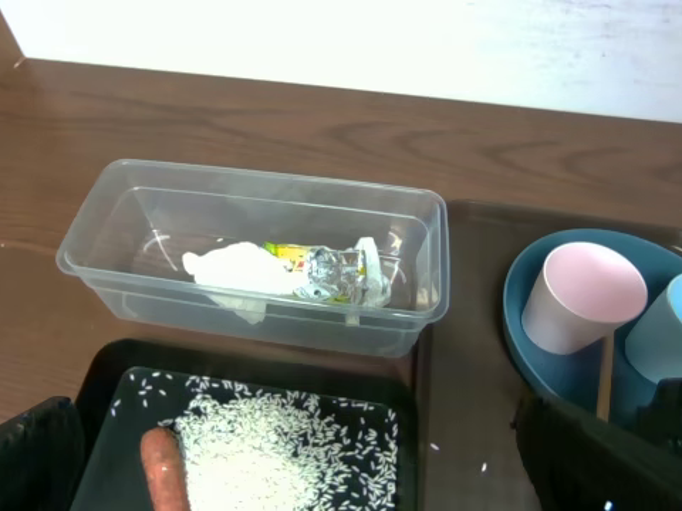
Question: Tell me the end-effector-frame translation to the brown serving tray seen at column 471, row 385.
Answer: Right by 153 mm, then down by 207 mm, then forward by 242 mm

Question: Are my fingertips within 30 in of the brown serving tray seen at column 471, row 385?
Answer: Yes

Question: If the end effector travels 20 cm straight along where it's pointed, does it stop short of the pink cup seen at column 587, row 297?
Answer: Yes

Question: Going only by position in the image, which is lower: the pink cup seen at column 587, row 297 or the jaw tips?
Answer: The jaw tips

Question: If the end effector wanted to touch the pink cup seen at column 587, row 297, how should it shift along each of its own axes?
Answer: Right by 231 mm, then down by 117 mm, then forward by 242 mm

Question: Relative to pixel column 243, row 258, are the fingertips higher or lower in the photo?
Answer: Lower

